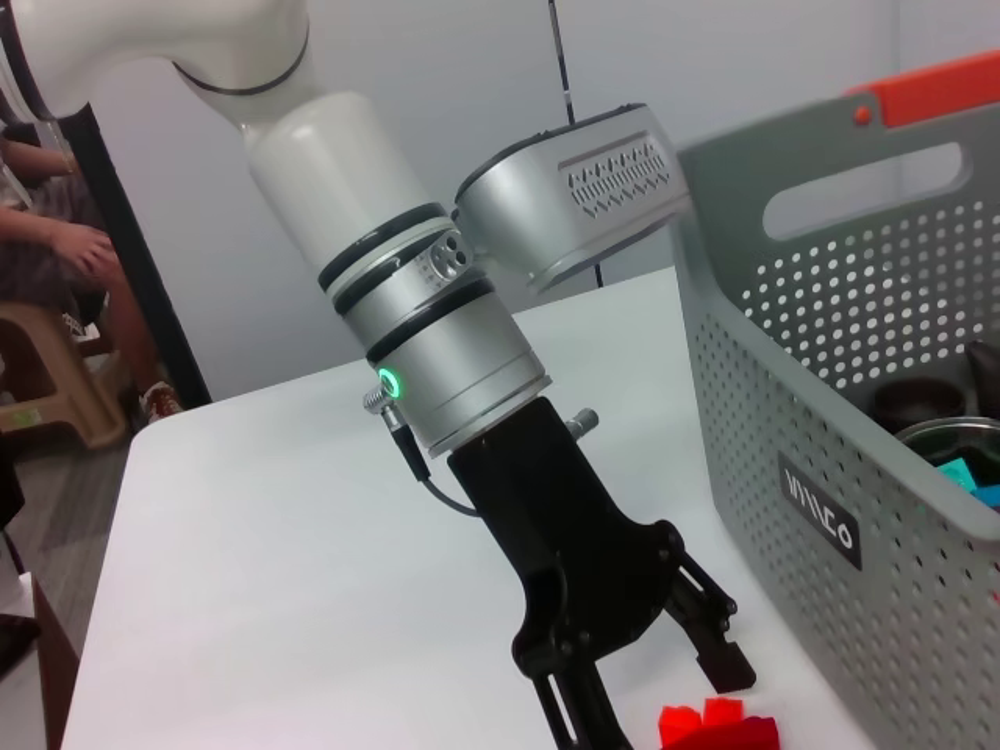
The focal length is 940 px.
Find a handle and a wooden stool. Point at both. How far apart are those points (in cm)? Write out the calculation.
Handle: pixel (922, 94), depth ≈ 47.5 cm
Wooden stool: pixel (50, 382), depth ≈ 240.8 cm
Gap in the image plane ≈ 136.8 cm
Depth gap = 240.8 - 47.5 = 193.3 cm
Total distance = √(gap in the image plane² + depth gap²) = √(136.8² + 193.3²) = 236.8 cm
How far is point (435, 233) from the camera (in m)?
0.350
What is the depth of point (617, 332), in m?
0.729
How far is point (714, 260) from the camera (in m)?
0.480
